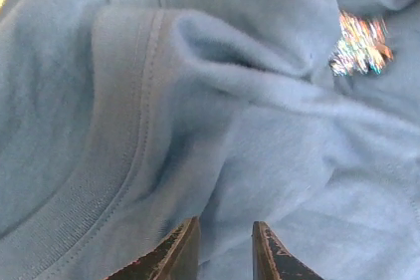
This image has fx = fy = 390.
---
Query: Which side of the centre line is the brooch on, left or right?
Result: right
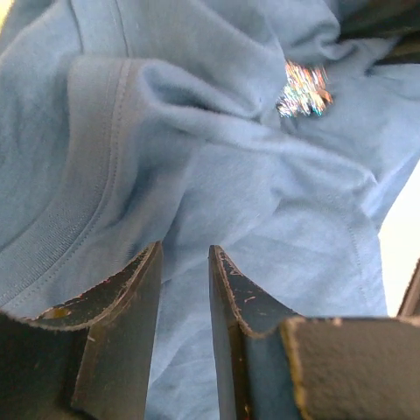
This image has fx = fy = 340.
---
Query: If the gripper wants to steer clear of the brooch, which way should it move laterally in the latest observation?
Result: left
